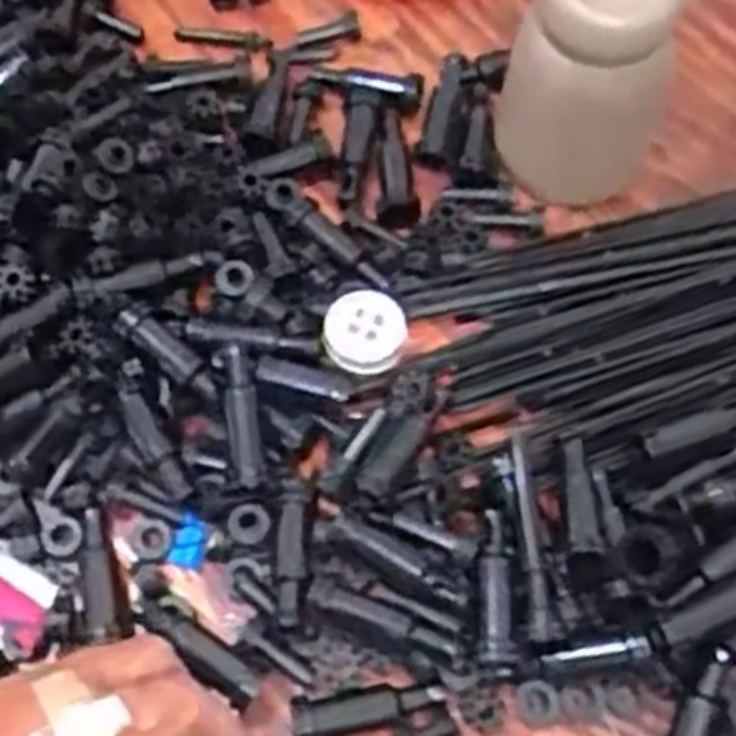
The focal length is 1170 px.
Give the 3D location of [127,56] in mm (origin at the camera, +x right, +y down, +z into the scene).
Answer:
(-143, -186, 681)

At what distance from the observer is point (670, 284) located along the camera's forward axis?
610 millimetres

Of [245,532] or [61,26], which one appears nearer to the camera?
[245,532]

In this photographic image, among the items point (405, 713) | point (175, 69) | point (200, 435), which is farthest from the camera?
point (175, 69)

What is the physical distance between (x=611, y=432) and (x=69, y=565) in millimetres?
262

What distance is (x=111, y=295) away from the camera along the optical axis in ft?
1.87

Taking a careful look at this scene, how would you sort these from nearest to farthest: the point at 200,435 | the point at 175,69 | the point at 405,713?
the point at 405,713, the point at 200,435, the point at 175,69

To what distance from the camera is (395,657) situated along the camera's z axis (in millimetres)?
521

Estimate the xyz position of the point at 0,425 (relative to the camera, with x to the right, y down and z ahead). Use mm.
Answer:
(-175, 28, 555)

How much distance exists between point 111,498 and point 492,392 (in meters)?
0.19

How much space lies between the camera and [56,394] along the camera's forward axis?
0.55 meters

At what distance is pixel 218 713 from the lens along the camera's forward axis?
494 millimetres

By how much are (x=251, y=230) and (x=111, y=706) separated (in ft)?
0.84

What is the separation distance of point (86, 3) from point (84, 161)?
14.8 centimetres

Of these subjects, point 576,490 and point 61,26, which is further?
point 61,26

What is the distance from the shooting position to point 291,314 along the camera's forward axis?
0.59m

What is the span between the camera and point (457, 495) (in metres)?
0.55

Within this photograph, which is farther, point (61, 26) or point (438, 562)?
point (61, 26)

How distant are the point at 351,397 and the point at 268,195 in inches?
4.79

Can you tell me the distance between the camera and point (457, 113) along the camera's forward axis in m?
0.66

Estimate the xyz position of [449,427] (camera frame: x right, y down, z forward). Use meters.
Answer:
(0.039, 0.028, 0.573)

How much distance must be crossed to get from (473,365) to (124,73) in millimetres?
272

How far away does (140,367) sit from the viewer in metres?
0.56
